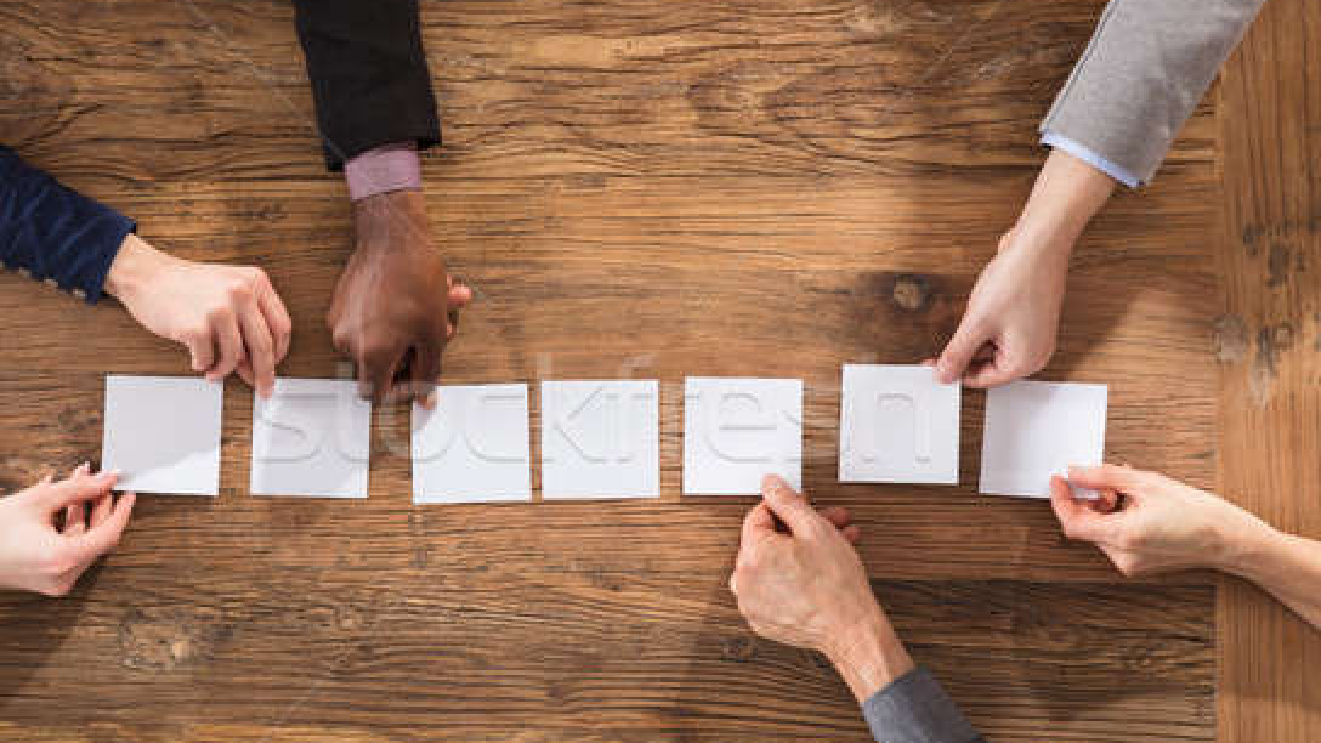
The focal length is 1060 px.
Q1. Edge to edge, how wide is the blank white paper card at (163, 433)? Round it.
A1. About 10 cm across.

